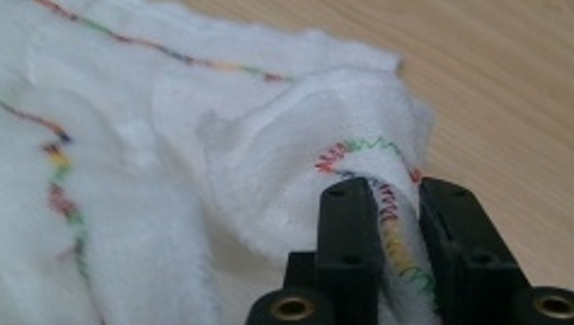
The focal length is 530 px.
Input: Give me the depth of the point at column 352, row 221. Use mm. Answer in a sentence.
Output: The z-distance from the camera to the point at column 352, row 221 is 84 mm.
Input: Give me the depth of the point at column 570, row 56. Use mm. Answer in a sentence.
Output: The z-distance from the camera to the point at column 570, row 56 is 247 mm.
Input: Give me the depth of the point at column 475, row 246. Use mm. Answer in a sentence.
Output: The z-distance from the camera to the point at column 475, row 246 is 76 mm.
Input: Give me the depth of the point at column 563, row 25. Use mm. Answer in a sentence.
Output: The z-distance from the camera to the point at column 563, row 25 is 261 mm.
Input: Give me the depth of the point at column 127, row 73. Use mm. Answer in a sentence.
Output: The z-distance from the camera to the point at column 127, row 73 is 211 mm.
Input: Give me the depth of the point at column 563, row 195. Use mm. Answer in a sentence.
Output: The z-distance from the camera to the point at column 563, row 195 is 202 mm.
